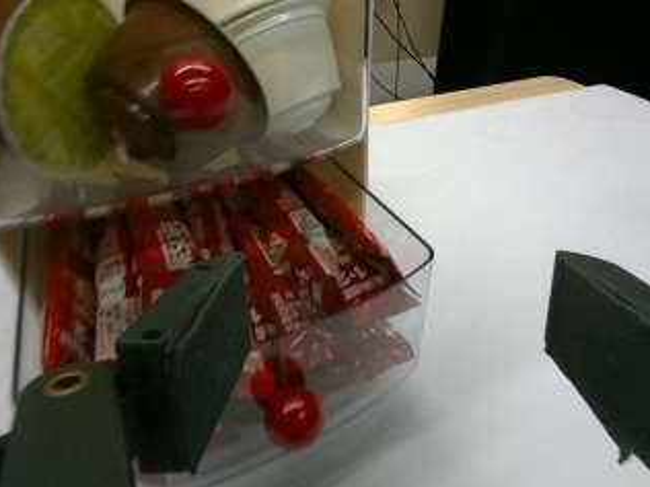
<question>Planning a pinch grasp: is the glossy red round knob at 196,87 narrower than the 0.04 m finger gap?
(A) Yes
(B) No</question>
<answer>(A)</answer>
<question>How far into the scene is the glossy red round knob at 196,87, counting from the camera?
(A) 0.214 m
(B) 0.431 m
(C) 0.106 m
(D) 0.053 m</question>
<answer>(C)</answer>
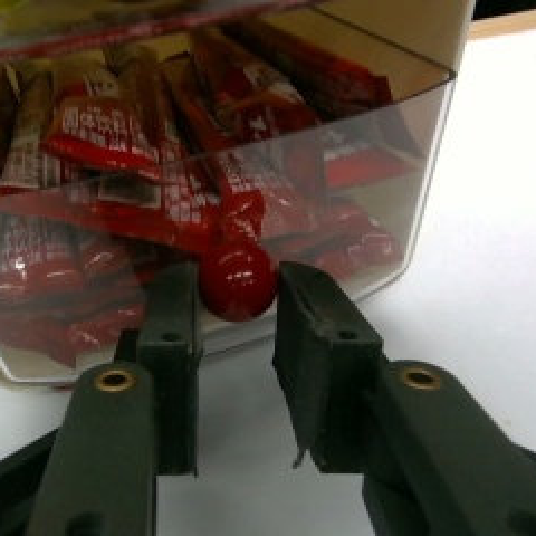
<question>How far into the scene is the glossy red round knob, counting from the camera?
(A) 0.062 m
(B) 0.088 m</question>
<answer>(B)</answer>
